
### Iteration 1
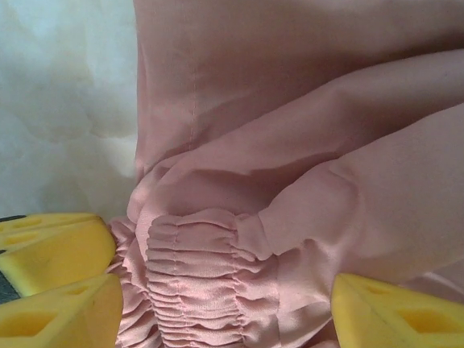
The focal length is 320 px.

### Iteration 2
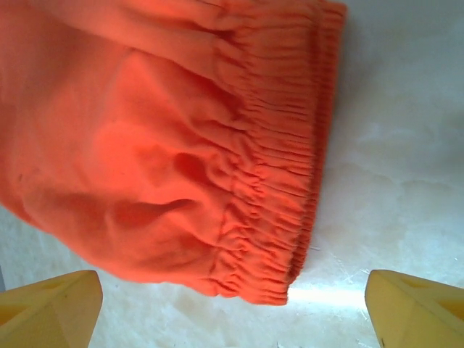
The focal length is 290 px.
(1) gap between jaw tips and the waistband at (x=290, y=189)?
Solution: 0.05 m away.

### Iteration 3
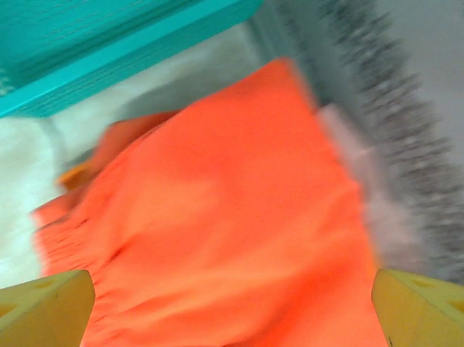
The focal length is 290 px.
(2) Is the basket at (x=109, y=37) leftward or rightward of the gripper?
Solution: Left for the basket at (x=109, y=37).
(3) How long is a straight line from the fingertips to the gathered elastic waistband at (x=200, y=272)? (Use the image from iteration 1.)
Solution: The gap is 0.01 m.
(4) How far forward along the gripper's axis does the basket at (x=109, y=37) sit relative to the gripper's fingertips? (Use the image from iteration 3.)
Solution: 0.29 m in the pointing direction.
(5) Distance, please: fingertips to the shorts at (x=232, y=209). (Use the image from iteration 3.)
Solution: It's 0.12 m.
